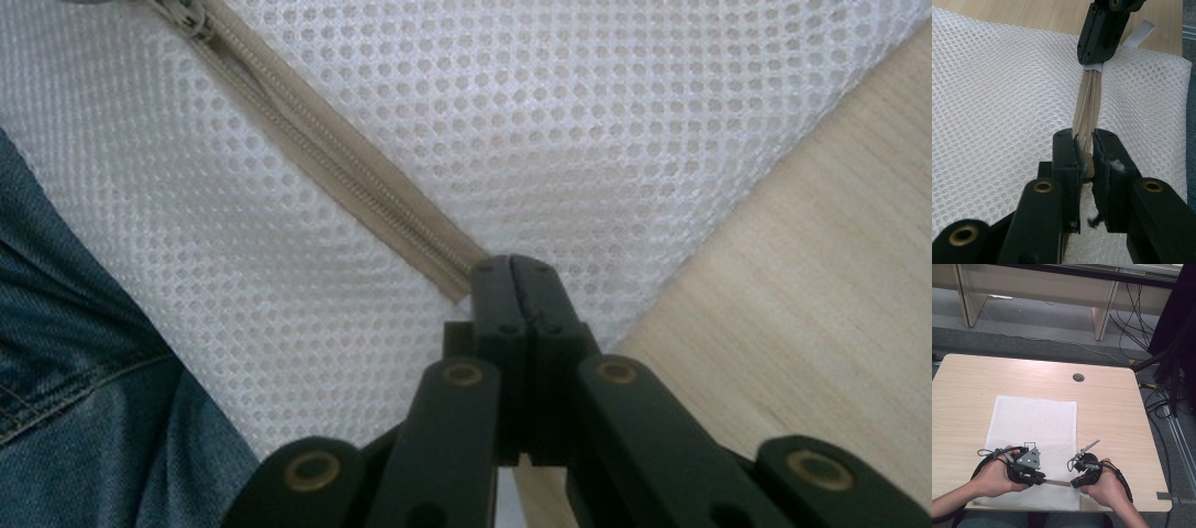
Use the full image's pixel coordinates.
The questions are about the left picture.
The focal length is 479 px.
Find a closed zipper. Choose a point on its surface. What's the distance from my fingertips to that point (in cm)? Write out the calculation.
Where the fingertips would meet: at (502, 301), depth ≈ 11.2 cm
Closed zipper: at (320, 138), depth ≈ 11.0 cm
Ahead = object depth − fingertip depth = 11.0 − 11.2 = -0.2 cm
Right of the fingertips ≈ -4.2 cm
Down from the fingertips ≈ -3.8 cm
Straight-line distance = √(ahead² + right² + down²) = √((-0.2)² + (-4.2)² + (-3.8)²) = 5.7 cm
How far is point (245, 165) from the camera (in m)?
0.104
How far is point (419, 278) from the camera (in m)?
0.101
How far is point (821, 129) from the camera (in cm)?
10.0
